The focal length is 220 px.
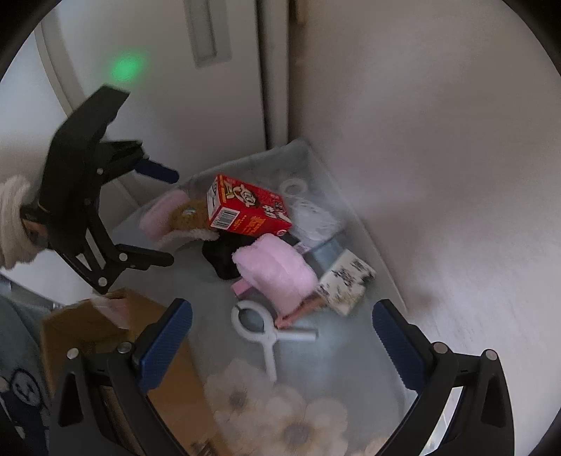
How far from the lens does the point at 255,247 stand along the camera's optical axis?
0.200 meters

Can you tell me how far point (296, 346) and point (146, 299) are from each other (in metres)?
0.149

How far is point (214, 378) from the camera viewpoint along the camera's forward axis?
185mm

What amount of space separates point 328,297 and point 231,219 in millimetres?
120

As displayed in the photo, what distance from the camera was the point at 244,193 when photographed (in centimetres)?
20.3

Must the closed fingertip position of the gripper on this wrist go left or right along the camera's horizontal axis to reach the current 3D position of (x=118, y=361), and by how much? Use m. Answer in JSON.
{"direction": "left", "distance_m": 0.058}

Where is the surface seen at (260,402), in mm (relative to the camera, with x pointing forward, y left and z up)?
(173, 17, -166)

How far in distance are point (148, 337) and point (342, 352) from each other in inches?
7.32

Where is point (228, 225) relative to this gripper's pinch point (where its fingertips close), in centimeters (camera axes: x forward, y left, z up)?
(6.4, 4.5, 4.8)

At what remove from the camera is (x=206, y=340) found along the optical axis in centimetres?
20.4

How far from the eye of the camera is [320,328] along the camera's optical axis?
0.681ft

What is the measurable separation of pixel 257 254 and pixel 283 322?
7.4 cm

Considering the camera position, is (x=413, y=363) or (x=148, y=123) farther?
(x=148, y=123)

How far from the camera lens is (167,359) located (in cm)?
7.4

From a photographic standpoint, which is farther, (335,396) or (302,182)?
(302,182)

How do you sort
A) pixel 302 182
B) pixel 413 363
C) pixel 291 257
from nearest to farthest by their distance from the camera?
pixel 413 363 < pixel 291 257 < pixel 302 182

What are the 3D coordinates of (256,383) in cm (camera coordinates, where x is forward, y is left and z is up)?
(18.3, 2.1, -14.7)

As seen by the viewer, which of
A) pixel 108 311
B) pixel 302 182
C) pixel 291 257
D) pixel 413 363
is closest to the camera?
pixel 413 363

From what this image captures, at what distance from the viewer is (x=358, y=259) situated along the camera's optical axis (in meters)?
0.226

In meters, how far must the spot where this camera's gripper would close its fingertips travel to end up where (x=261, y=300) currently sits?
0.095

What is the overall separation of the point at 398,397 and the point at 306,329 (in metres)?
0.138

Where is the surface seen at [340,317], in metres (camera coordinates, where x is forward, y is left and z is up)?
(0.211, -0.066, -0.083)

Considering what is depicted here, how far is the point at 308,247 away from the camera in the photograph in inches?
9.27

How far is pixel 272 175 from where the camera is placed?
11.45 inches

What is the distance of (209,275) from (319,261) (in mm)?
124

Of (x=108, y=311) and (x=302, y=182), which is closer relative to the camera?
(x=108, y=311)

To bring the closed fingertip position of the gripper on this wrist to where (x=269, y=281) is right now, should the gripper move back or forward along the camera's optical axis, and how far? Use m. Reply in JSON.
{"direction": "forward", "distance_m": 0.063}
